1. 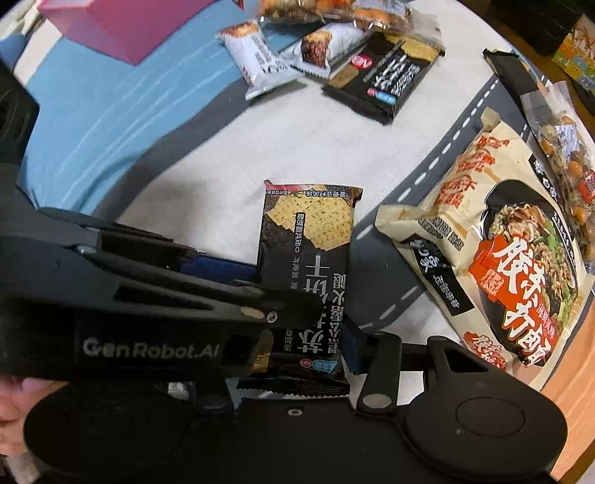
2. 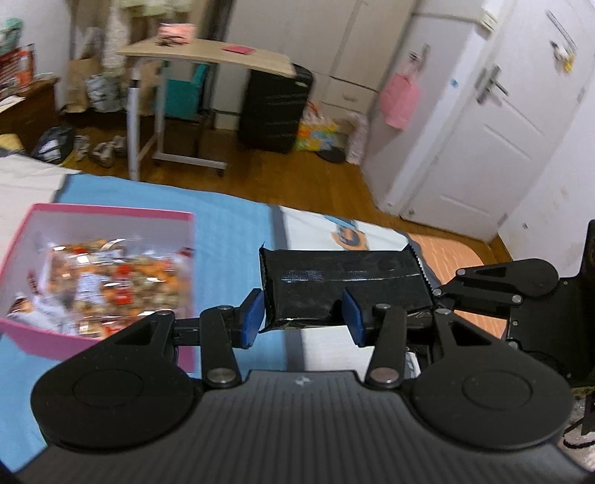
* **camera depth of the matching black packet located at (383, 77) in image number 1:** 0.16 metres
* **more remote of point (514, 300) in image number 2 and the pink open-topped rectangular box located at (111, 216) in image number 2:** The pink open-topped rectangular box located at (111, 216) in image number 2
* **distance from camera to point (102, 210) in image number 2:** 0.34 metres
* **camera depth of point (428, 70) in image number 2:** 1.18 metres
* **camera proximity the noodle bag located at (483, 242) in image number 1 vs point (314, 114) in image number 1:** The noodle bag located at (483, 242) in image number 1
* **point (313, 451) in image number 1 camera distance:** 0.04 metres
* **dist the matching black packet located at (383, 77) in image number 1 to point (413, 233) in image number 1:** 0.12 metres
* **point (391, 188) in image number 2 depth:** 1.47 metres
